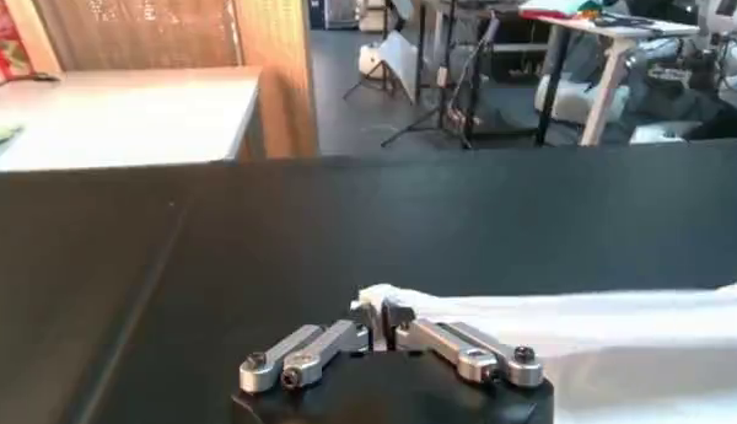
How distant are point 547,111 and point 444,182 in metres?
2.27

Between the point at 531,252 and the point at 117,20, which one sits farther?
the point at 117,20

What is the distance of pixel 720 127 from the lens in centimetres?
206.8

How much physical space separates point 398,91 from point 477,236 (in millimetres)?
3311

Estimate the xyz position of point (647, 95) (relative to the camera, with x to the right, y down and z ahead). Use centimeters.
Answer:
(206.2, -86.0, 302.2)

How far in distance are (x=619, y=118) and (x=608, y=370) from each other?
10.248 ft

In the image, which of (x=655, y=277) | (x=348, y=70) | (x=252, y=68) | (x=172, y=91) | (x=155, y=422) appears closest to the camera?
(x=155, y=422)

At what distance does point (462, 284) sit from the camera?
0.38 metres

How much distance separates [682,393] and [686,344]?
5.5 cm

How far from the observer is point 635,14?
2576 mm

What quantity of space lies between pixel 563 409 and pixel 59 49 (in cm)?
144.6

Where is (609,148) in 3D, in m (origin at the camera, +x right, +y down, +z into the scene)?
(0.378, -0.100, 0.640)

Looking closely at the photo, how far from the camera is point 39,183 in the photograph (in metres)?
0.55

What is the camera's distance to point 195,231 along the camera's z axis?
455 mm

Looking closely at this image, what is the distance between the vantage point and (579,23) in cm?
164.1

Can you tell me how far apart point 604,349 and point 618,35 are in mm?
1632

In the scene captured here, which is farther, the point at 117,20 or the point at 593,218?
the point at 117,20

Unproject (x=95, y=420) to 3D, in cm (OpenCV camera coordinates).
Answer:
(-18.6, 14.2, 26.7)

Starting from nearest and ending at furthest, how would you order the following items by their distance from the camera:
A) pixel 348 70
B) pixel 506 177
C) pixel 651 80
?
1. pixel 506 177
2. pixel 651 80
3. pixel 348 70

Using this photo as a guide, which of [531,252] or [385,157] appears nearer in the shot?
[531,252]

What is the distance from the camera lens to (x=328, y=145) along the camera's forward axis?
8.733 feet

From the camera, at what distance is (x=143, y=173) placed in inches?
22.53

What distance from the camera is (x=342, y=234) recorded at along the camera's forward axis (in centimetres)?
44.8
